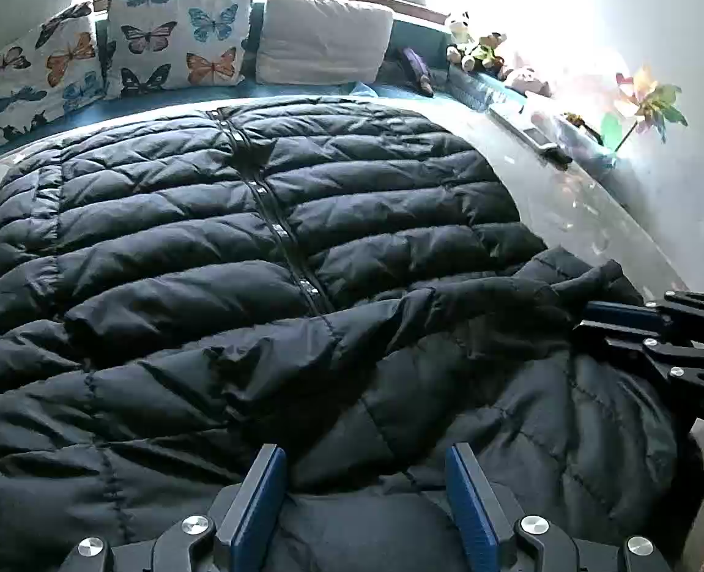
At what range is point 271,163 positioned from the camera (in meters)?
0.265

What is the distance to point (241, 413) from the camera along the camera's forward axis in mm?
135

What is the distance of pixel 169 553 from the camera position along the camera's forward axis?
2.22 inches

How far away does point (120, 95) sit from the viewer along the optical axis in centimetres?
115.3

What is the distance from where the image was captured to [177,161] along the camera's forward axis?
0.238 meters

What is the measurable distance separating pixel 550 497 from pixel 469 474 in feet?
0.184

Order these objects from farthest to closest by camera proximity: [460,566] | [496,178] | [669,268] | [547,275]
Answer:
[669,268], [496,178], [547,275], [460,566]

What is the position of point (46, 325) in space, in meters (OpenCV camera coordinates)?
(-0.146, 0.011, 0.135)

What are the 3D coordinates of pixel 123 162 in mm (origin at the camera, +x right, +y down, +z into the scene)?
(-166, -98, 230)

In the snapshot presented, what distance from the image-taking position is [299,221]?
0.226 meters

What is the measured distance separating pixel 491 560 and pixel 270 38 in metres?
1.769

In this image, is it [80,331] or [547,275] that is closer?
[80,331]

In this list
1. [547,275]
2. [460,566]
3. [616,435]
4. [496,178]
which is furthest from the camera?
[496,178]

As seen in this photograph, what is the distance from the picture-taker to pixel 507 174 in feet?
1.420

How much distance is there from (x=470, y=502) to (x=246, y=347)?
105 mm

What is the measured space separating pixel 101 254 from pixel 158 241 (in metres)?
0.033

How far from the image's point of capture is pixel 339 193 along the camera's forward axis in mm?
252

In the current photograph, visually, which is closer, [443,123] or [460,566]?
[460,566]

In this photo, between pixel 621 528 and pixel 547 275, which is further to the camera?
pixel 547 275

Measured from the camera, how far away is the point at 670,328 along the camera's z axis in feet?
0.515

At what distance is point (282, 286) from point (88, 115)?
1407 mm

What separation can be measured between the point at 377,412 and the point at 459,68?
2094 mm

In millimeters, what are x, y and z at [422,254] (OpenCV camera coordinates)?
(43, -19, 225)
